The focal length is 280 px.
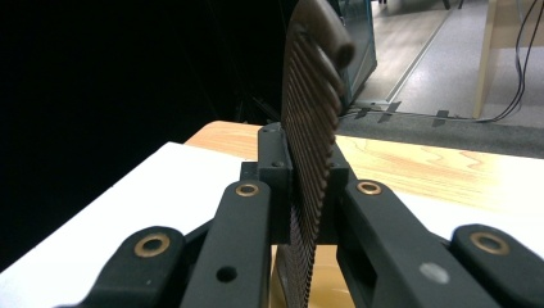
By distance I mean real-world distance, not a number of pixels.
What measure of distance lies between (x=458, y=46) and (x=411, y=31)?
606mm

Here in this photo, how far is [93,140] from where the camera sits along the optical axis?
1014mm

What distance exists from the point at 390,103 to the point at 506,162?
4.914ft

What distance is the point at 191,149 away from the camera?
466mm

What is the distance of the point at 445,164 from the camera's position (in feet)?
1.013

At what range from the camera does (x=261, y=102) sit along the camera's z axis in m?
1.505

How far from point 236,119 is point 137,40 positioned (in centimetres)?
60.7

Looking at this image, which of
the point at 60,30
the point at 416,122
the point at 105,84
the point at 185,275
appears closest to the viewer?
the point at 185,275

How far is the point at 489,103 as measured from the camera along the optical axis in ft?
4.621

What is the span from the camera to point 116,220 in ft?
1.237

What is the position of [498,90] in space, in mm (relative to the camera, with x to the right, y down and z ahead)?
(1196, -333, 1459)

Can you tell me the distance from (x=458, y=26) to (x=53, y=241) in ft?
9.272

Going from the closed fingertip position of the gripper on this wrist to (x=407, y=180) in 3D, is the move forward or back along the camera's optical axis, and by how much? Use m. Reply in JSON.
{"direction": "forward", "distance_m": 0.196}

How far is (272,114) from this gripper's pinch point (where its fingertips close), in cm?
141.8

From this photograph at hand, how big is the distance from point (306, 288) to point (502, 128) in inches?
61.55

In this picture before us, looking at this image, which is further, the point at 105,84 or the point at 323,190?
the point at 105,84

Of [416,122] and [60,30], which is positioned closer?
[60,30]

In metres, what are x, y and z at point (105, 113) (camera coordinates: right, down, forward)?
(-0.616, -0.149, 1.031)

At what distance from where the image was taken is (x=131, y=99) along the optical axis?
1091 millimetres

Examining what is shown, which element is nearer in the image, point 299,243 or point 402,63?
point 299,243

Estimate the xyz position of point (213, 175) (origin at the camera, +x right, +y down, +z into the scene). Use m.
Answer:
(-0.081, 0.030, 0.391)

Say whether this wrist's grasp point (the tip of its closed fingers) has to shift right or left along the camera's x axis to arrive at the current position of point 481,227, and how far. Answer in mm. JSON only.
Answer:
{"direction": "right", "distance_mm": 38}

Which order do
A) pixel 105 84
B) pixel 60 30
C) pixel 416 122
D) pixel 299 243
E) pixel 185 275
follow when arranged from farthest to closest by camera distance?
pixel 416 122, pixel 105 84, pixel 60 30, pixel 299 243, pixel 185 275

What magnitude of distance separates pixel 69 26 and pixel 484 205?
1.156 meters

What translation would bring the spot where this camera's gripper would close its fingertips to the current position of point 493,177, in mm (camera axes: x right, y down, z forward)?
(213, 18, 165)

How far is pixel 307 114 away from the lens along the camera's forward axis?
0.244 ft

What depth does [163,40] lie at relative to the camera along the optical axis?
114.7cm
